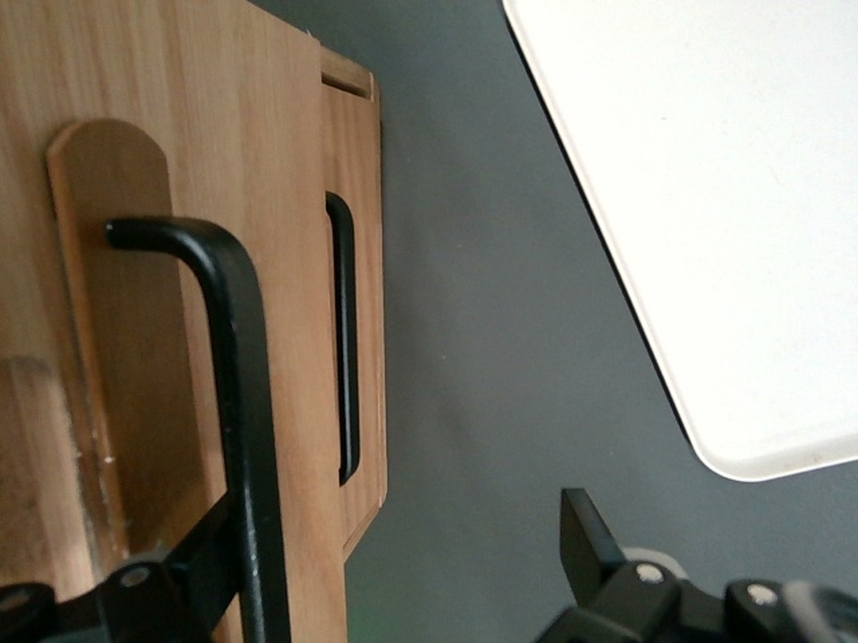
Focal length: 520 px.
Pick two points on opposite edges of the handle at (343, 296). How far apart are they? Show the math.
Real span ≈ 15.8 cm
Edges: (339, 195), (352, 474)
Span in the image = √((352 − 339)² + (474 − 195)²) = 279 px
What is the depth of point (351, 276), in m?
0.278
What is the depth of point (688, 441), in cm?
36.5
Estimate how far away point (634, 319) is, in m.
0.358
